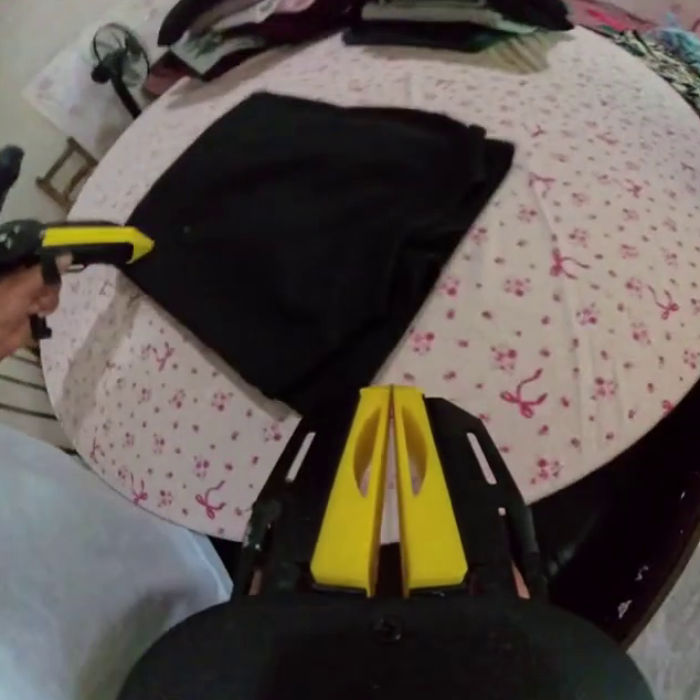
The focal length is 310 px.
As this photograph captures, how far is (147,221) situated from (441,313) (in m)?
0.404

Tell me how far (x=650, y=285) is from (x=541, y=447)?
6.54 inches

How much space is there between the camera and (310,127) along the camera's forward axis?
321 millimetres

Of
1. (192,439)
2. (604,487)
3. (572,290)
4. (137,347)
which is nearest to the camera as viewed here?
(604,487)

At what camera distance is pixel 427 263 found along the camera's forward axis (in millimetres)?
220

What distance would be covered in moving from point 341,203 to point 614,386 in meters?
0.260

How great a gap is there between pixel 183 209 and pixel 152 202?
0.324 ft

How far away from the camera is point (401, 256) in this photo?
228 millimetres

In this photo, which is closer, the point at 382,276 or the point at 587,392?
the point at 587,392

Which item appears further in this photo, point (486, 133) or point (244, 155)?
point (244, 155)

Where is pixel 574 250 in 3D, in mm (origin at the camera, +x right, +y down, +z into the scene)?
(172, -84, 195)

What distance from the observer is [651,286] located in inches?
6.60

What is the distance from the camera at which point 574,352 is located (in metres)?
0.173

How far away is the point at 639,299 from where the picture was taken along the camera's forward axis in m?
0.168

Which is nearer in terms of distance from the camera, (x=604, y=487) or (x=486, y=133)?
(x=604, y=487)

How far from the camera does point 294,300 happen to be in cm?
24.0

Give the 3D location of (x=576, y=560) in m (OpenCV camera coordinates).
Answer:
(0.151, 0.138, 0.137)

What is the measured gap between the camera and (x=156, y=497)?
228 millimetres

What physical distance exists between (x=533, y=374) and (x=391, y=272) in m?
0.124

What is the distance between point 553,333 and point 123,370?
15.83 inches

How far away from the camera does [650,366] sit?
152 mm

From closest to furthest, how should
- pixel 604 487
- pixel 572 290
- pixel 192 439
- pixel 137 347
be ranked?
pixel 604 487, pixel 572 290, pixel 192 439, pixel 137 347

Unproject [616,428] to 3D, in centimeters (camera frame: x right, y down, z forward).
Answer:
(17.3, 4.7, 14.8)
